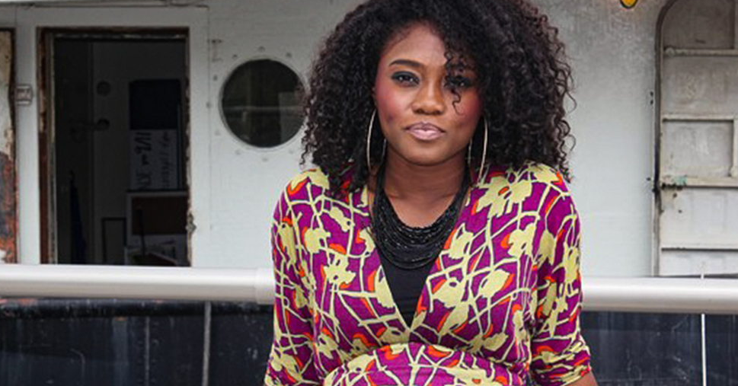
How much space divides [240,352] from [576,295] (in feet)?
11.1

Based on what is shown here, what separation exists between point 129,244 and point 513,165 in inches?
340

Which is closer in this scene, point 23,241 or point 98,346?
point 98,346

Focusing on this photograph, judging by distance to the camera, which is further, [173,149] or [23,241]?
[173,149]

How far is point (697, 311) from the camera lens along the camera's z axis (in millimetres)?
2593

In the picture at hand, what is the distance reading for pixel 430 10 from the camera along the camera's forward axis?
1720 millimetres

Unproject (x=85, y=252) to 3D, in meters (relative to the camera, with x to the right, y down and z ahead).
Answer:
(-2.40, 0.50, 10.12)

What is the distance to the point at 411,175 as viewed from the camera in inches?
68.7

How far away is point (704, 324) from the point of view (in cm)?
488

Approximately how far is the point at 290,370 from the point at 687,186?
470 cm

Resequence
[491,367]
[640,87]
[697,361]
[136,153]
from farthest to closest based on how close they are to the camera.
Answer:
[136,153] > [640,87] > [697,361] > [491,367]

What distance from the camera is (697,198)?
6215mm

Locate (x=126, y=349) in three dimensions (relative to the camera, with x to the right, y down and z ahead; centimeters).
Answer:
(-104, 67, 512)

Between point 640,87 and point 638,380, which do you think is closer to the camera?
point 638,380

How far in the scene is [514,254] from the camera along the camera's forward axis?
5.38 ft

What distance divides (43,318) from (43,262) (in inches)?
74.7

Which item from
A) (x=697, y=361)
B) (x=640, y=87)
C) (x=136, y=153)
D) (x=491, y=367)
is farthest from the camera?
(x=136, y=153)

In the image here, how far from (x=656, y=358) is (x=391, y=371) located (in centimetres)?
361

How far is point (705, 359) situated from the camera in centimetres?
491

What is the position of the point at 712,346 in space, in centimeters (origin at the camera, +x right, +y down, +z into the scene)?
(141, 63, 494)

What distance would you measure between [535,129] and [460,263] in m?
0.25

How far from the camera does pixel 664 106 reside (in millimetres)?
6195

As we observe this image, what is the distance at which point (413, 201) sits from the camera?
1.73m
